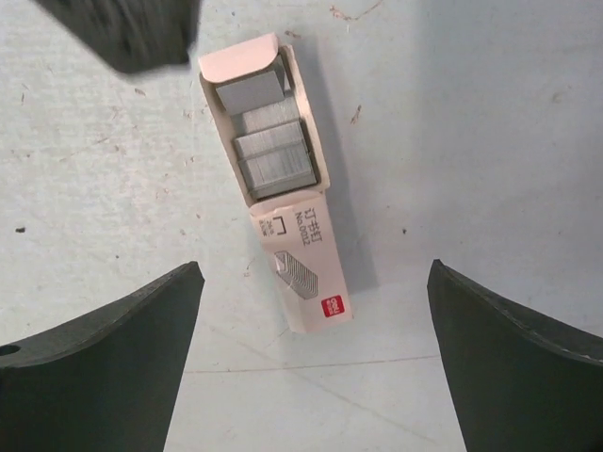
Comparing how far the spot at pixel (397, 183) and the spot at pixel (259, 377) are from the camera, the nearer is the spot at pixel (397, 183).
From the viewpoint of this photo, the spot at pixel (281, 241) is 15.5 cm away.
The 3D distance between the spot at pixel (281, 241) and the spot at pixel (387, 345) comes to 8.2 cm.
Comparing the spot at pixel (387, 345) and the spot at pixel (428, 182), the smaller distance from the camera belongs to the spot at pixel (428, 182).
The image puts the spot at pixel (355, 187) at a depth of 16.8 cm.
